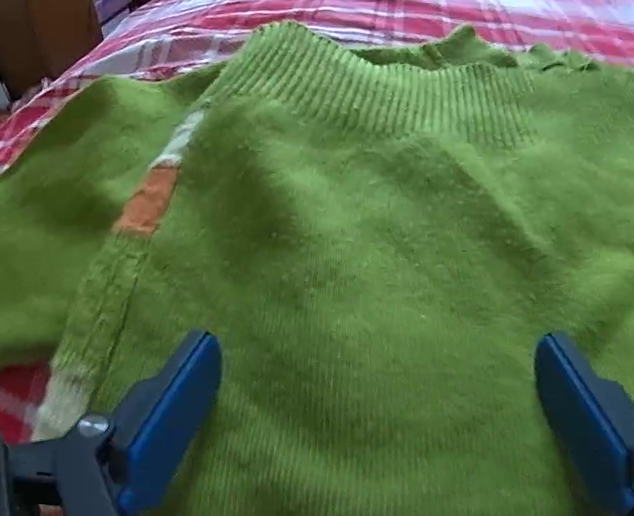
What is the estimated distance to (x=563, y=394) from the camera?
88mm

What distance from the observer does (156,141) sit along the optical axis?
7.63 inches

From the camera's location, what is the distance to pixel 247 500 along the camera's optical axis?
101 mm

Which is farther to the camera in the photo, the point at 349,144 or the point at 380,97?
the point at 380,97

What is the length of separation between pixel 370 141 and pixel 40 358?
0.517 ft

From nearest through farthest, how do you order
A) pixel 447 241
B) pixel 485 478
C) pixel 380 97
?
pixel 485 478 → pixel 447 241 → pixel 380 97

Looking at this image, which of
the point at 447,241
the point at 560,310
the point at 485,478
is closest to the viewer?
the point at 485,478

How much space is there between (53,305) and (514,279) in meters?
0.164

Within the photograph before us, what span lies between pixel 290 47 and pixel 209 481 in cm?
20.4

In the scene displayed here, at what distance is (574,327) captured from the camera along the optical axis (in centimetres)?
11.8

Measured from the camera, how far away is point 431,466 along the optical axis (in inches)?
4.01

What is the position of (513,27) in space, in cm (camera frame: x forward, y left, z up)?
(29.3, -15.9, 19.0)

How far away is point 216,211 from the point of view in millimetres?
151

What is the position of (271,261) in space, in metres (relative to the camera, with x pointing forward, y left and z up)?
(0.140, 0.015, -0.001)

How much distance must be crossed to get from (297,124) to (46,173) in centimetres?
12.8

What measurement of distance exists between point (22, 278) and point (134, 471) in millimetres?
121

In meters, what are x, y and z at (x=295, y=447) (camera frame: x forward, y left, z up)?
(0.108, 0.007, -0.051)

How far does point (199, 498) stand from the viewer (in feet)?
0.332

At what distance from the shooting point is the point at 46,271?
150mm

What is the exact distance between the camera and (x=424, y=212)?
15.7cm

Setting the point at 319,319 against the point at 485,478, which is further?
the point at 319,319

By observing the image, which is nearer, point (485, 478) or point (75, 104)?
point (485, 478)

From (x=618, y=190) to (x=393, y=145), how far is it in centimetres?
10.6
